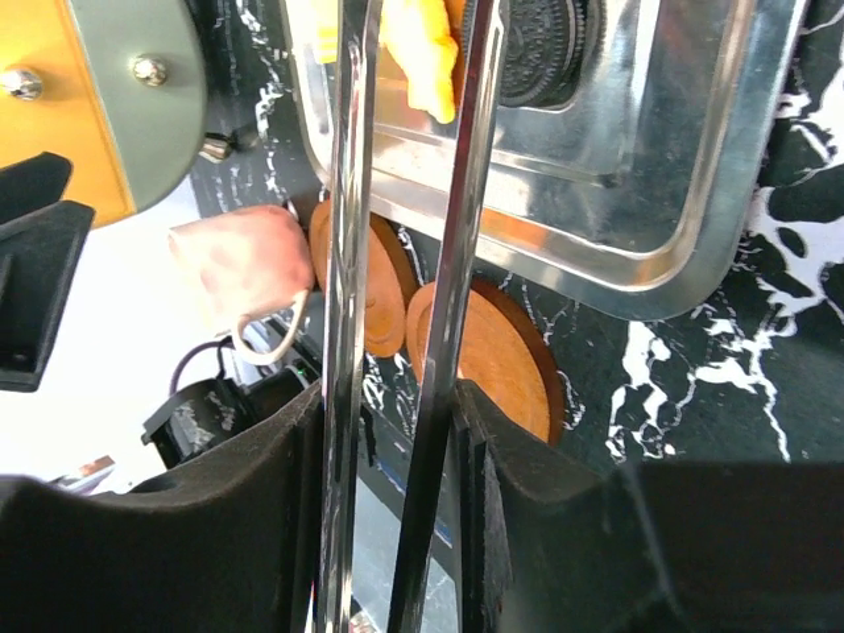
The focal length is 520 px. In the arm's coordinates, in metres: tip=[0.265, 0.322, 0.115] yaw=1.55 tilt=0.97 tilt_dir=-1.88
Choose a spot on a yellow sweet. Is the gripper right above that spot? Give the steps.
Yellow sweet: pixel (417, 40)
Going straight down, the gripper lands at: (587, 285)
Error right in the image ~ -0.092 m
Error up in the image ~ 0.070 m
Image right, in the arm's axes = (cos(yaw), sin(yaw)) = (cos(1.55), sin(1.55)) = (0.021, 1.000)
Image up, in the arm's axes = (-sin(yaw), cos(yaw)) = (-1.000, 0.021)
Move = error right * image right + error up * image up = -0.092 * (0.021, 1.000) + 0.070 * (-1.000, 0.021) = (-0.072, -0.091) m
New position = tip + move = (0.265, 0.322) + (-0.072, -0.091) = (0.193, 0.231) m
Length of the move = sqrt((-0.072)**2 + (-0.091)**2) = 0.116 m
Lined up (within 0.02 m)? 0.116 >= 0.02, so no
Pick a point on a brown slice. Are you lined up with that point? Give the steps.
Brown slice: pixel (391, 282)
Going straight down, the gripper lands at: (587, 285)
Error right in the image ~ -0.125 m
Error up in the image ~ -0.064 m
Image right, in the arm's axes = (cos(yaw), sin(yaw)) = (cos(1.55), sin(1.55)) = (0.021, 1.000)
Image up, in the arm's axes = (-sin(yaw), cos(yaw)) = (-1.000, 0.021)
Move = error right * image right + error up * image up = -0.125 * (0.021, 1.000) + (-0.064) * (-1.000, 0.021) = (0.061, -0.126) m
New position = tip + move = (0.265, 0.322) + (0.061, -0.126) = (0.326, 0.196) m
Length of the move = sqrt(0.061**2 + (-0.126)**2) = 0.140 m
Lined up (within 0.02 m)? 0.140 >= 0.02, so no
